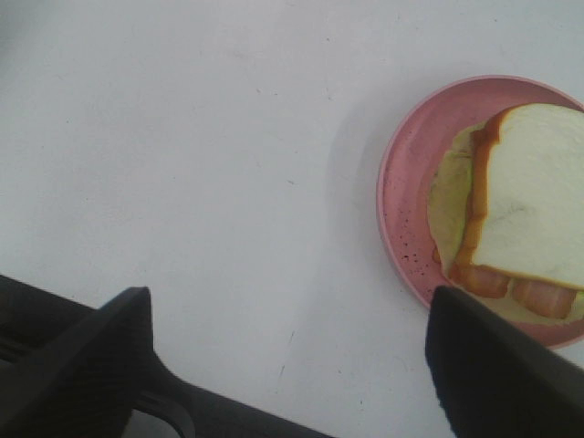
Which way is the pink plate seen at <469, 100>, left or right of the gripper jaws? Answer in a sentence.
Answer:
With respect to the fingers, the pink plate seen at <469, 100> is located on the right.
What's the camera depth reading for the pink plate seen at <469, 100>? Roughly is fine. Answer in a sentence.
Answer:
The depth of the pink plate seen at <469, 100> is 37 centimetres.
